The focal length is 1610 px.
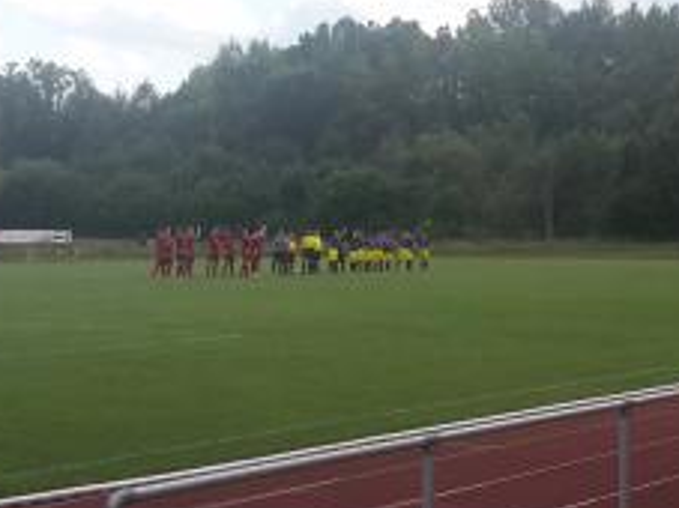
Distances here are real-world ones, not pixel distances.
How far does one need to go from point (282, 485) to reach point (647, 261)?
212 feet

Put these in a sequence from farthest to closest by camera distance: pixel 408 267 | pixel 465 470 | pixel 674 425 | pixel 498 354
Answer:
1. pixel 408 267
2. pixel 498 354
3. pixel 674 425
4. pixel 465 470

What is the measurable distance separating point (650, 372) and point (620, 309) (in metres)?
13.3

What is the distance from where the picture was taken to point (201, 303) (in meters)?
35.5

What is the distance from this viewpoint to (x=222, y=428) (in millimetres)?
16005

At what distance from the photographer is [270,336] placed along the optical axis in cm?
2654

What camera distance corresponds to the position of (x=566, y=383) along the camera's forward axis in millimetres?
19769

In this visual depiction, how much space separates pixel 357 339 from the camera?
85.4 feet

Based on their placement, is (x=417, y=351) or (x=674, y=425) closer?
(x=674, y=425)

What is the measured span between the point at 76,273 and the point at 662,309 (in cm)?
2478

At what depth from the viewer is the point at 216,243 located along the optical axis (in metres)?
52.3

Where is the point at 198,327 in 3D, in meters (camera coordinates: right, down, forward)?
(-2.43, 1.27, 28.46)

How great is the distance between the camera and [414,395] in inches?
728

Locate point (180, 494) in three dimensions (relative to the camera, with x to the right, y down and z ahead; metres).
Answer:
(-0.59, 0.90, 6.14)

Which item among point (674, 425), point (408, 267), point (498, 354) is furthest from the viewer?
point (408, 267)

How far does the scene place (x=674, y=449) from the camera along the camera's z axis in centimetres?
1379

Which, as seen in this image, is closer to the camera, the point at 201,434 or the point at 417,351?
the point at 201,434

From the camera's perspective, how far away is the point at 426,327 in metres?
28.8

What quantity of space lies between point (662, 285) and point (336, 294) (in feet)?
36.9

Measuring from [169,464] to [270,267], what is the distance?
4566 centimetres

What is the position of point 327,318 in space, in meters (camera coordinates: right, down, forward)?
(-0.22, 1.22, 30.79)

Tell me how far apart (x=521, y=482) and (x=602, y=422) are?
248 cm

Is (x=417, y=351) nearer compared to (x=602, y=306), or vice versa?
(x=417, y=351)
